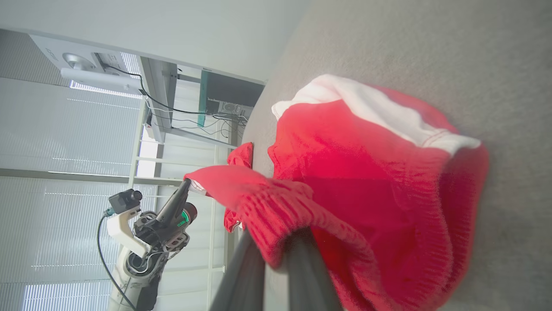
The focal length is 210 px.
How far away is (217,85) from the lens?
53.74 inches

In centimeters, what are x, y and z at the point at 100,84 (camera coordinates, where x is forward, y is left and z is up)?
(102.4, 87.1, 43.6)

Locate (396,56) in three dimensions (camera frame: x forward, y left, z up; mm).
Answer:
(159, -91, 88)

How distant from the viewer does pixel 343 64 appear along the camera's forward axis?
0.719ft

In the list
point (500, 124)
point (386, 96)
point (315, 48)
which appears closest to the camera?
point (500, 124)

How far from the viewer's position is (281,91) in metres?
0.405

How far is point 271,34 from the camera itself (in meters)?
0.687

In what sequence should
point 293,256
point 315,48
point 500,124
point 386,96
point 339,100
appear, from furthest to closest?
point 315,48, point 339,100, point 386,96, point 500,124, point 293,256

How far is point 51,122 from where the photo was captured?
1.617 m

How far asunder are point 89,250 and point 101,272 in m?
0.194

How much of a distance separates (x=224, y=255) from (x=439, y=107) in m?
1.986

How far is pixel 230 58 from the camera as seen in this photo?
0.783m

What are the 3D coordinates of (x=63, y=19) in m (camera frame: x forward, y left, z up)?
(0.602, 0.648, 0.467)

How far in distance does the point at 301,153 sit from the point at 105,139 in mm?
2114

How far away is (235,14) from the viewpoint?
2.030 feet

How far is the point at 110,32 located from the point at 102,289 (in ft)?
5.821

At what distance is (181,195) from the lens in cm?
33.2

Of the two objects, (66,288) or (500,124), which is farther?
(66,288)

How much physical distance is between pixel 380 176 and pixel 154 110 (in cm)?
123.0

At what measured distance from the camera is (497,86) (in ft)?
0.337

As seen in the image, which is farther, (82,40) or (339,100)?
(82,40)

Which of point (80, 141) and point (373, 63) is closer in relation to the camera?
point (373, 63)

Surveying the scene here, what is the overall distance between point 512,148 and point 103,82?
140.0cm
